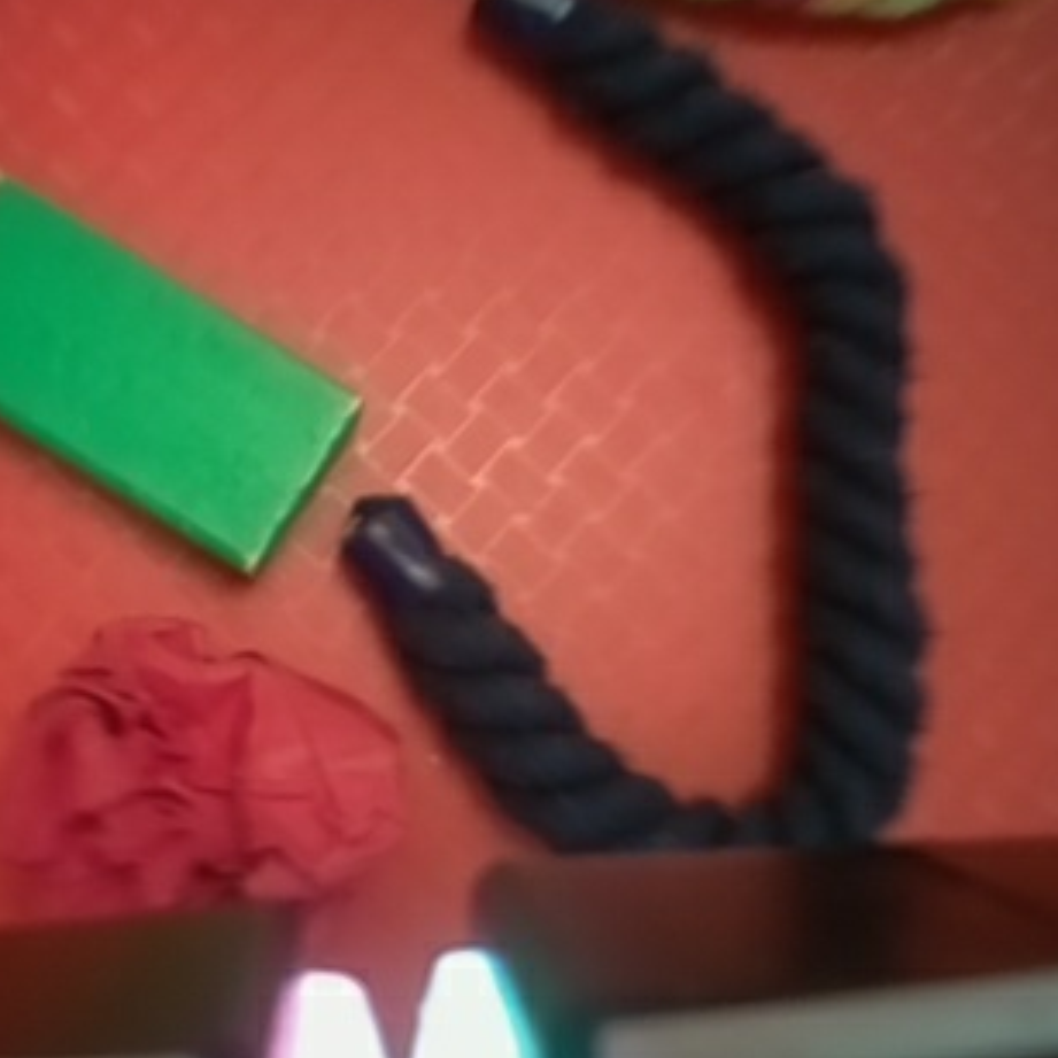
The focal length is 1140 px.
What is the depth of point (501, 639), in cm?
15.9
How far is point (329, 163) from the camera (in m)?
0.17
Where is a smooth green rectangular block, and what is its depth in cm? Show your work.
Location: (60, 332)
Opposite edges: (70, 459), (178, 287)
Apparent span = sqrt((178 - 70)**2 + (459 - 287)**2) = 203 px
True span ~ 2.8 cm
Distance from the camera = focal length * true span / apparent span = 1140 * 2.8 / 203 = 15.7 cm
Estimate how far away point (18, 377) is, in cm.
15.2
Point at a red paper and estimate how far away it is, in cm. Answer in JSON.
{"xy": [191, 773], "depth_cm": 14.8}
